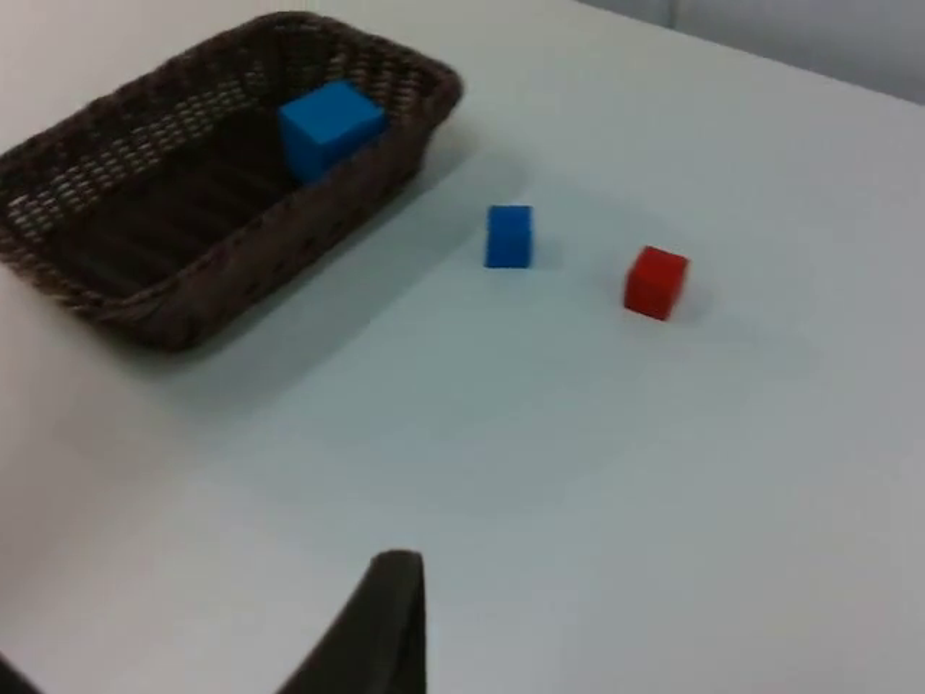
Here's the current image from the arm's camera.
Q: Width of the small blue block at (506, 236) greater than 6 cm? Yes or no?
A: No.
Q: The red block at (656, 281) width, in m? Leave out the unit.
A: 0.033
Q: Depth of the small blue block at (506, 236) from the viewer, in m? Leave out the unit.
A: 0.548
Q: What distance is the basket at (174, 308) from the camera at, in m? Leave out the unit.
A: 0.465
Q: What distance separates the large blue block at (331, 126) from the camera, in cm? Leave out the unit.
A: 56.0
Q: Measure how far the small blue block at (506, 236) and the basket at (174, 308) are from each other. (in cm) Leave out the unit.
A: 20.4
